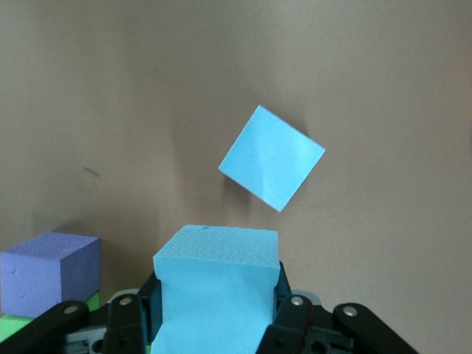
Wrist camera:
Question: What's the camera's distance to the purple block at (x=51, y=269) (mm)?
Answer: Approx. 250 mm

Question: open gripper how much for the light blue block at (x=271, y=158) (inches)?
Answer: Approx. 2.4 in

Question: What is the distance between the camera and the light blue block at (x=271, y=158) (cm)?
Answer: Approx. 21.9 cm

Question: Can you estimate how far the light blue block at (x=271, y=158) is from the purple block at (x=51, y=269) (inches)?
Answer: Approx. 8.5 in

